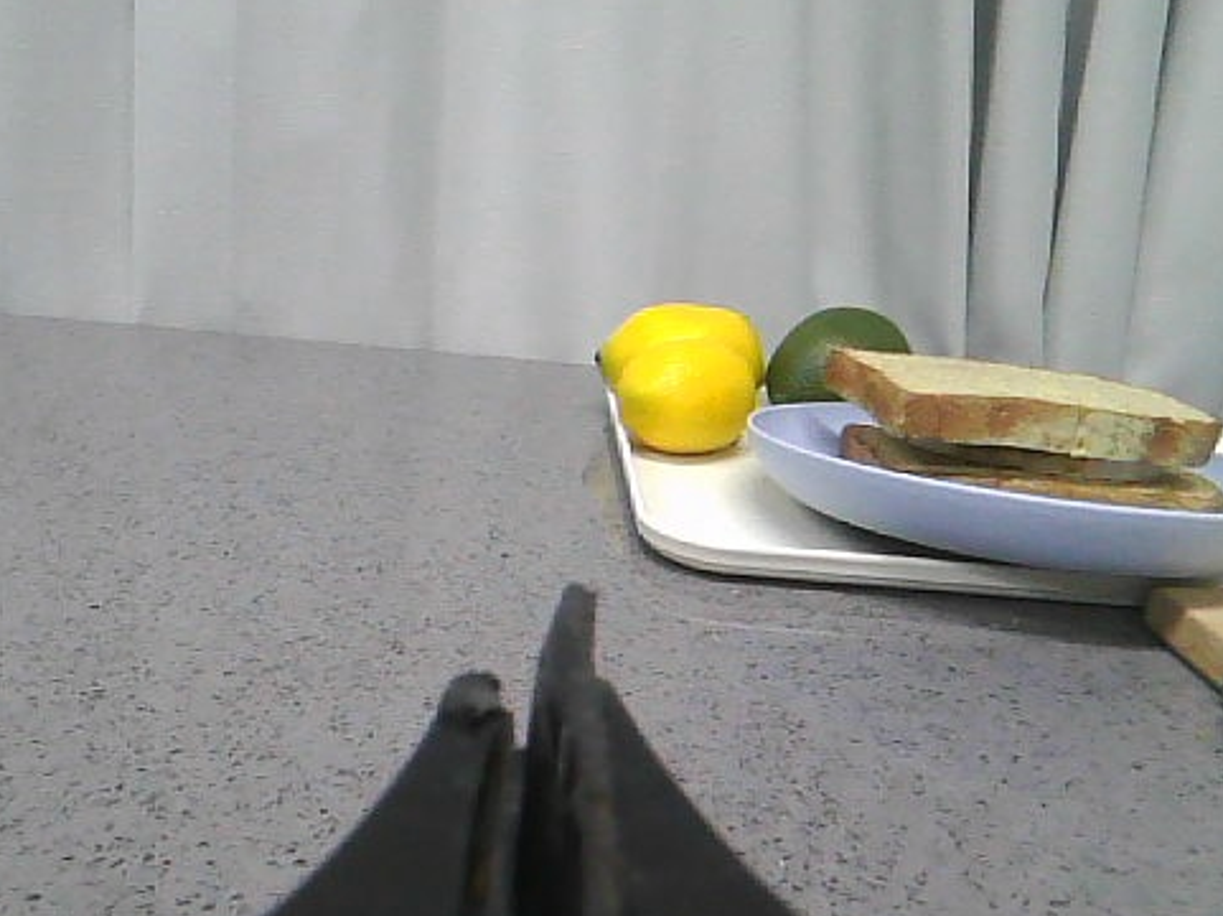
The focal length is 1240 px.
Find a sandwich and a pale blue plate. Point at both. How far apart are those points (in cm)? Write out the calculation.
Sandwich: pixel (957, 418), depth ≈ 47.2 cm
Pale blue plate: pixel (1046, 520), depth ≈ 41.2 cm
Difference across the image ≈ 3.8 cm
Depth difference = 47.2 − 41.2 = 6.0 cm
Straight-line distance = √(difference across the image² + depth difference²) = √(3.8² + 6.0²) = 7.1 cm
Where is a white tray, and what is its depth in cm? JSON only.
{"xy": [708, 512], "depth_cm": 52.8}
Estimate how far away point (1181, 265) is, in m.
0.79
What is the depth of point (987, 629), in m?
0.44
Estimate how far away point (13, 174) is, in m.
0.74
